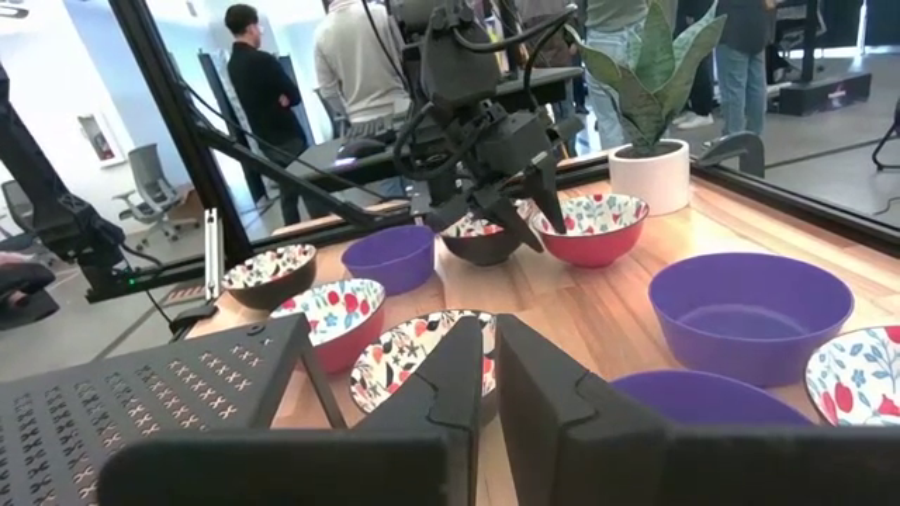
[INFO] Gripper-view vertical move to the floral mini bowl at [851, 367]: down
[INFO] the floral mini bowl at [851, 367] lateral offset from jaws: right: 201 mm
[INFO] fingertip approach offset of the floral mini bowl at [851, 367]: 104 mm
